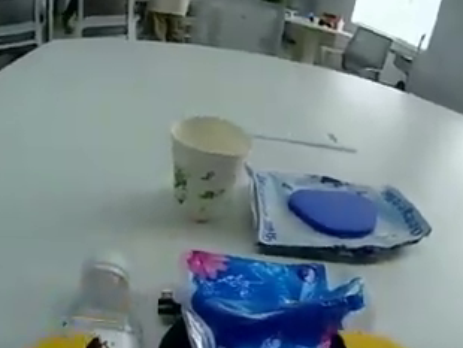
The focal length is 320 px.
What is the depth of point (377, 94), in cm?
85.5
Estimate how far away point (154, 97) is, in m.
0.520
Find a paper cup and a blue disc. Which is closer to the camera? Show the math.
Paper cup: pixel (197, 184), depth ≈ 26.8 cm
Blue disc: pixel (341, 214), depth ≈ 31.9 cm
Comparison: 26.8 < 31.9
Closer to the camera: paper cup
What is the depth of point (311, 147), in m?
0.465
